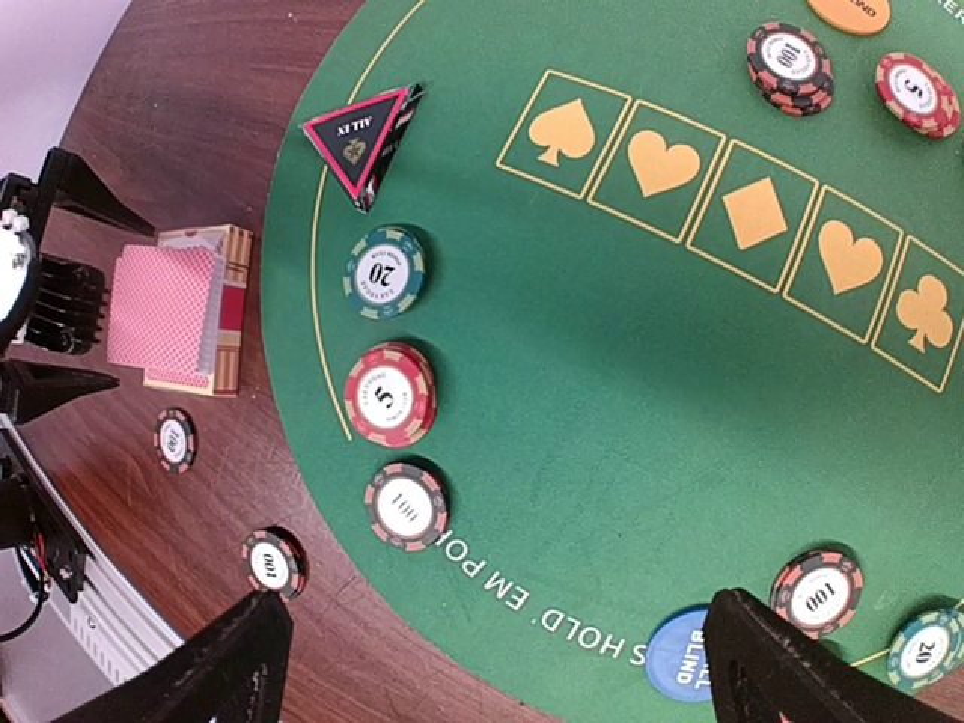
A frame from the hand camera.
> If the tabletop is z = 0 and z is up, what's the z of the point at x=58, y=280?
roughly 12.2 centimetres
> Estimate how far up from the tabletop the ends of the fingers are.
roughly 11.8 centimetres
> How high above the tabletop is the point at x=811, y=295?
roughly 0.0 centimetres
